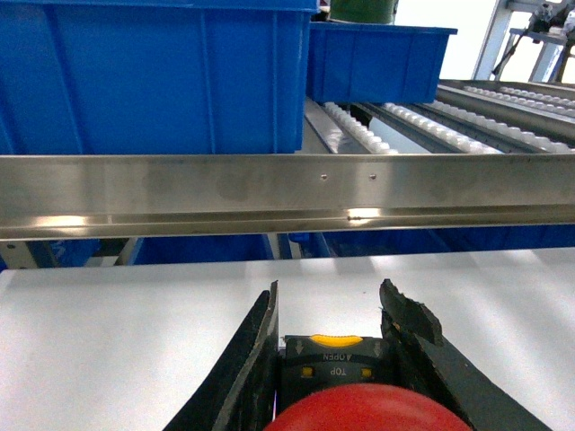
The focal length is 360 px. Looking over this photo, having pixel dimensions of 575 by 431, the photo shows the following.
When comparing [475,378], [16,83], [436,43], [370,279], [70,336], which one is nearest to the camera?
[475,378]

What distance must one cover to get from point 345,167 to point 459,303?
23.7 cm

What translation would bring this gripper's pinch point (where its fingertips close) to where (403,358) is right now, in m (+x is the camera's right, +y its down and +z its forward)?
(0.015, 0.007, -0.020)

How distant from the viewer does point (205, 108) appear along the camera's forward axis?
0.365 m

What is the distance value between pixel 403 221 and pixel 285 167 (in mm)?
170

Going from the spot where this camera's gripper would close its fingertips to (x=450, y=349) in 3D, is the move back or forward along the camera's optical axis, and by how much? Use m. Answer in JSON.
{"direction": "back", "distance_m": 0.026}

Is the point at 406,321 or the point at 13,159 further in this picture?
the point at 13,159

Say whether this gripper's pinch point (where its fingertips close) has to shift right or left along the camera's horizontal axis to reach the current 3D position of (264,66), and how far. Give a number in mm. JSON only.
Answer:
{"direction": "left", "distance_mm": 40}

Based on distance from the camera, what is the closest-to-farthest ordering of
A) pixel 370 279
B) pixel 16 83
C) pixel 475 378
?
pixel 475 378 → pixel 16 83 → pixel 370 279

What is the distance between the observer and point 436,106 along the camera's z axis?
91.0cm

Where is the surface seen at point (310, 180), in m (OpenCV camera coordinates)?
(0.015, -0.048, 0.405)

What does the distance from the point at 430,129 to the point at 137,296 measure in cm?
57.4

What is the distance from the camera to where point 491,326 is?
441mm

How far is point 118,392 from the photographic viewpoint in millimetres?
362

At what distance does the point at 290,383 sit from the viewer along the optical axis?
85 millimetres

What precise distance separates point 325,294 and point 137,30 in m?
0.352

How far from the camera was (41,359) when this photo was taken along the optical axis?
15.29 inches

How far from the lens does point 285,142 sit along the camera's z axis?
0.402 metres

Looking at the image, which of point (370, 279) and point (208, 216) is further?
point (370, 279)

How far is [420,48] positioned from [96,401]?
2.951 feet

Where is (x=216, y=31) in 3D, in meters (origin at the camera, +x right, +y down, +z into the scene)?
(-0.074, -0.176, 0.332)

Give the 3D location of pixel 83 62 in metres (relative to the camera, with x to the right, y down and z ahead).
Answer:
(-0.196, -0.149, 0.333)

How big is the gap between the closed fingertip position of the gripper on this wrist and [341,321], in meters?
0.353

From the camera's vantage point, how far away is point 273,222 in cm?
43.4

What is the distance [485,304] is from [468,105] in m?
0.634

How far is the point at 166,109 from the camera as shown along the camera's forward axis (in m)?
0.362

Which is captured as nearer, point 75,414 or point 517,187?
point 75,414
